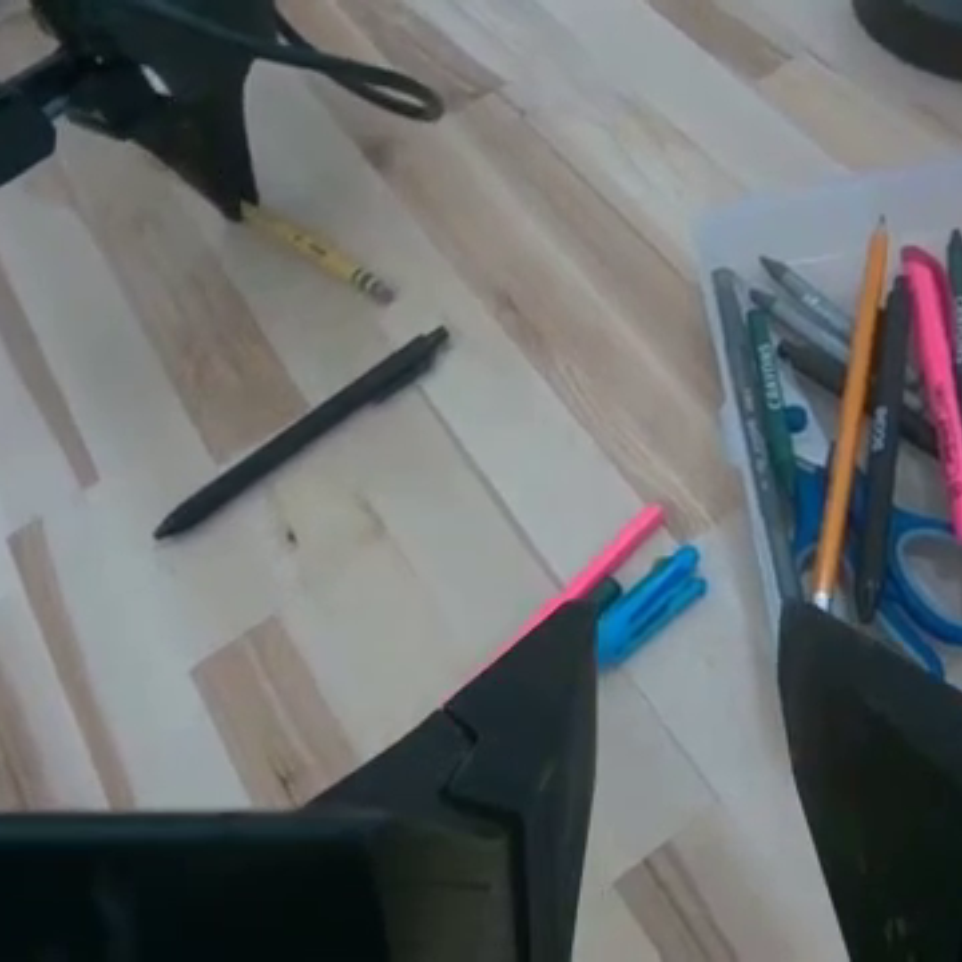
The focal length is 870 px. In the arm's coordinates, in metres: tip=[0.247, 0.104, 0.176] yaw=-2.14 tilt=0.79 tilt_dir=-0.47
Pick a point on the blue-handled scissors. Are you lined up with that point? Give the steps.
Blue-handled scissors: pixel (923, 581)
Spot straight below the gripper: (691, 785)
Gap right in the image ≈ 0.084 m
Gap up in the image ≈ 0.068 m
Image right, in the arm's axes = (cos(yaw), sin(yaw)) = (cos(-2.14), sin(-2.14)) = (-0.539, -0.842)
Image up, in the arm's axes = (-sin(yaw), cos(yaw)) = (0.842, -0.539)
Move = gap right × image right + gap up × image up = 0.084 × (-0.539, -0.842) + 0.068 × (0.842, -0.539) = (0.012, -0.107) m
Goal = tip + move = (0.247, 0.104) + (0.012, -0.107) = (0.259, -0.003) m
Distance to move = √(0.012² + (-0.107)²) = 0.108 m
Lined up (within 0.02 m)? 0.108 ≥ 0.02, so no
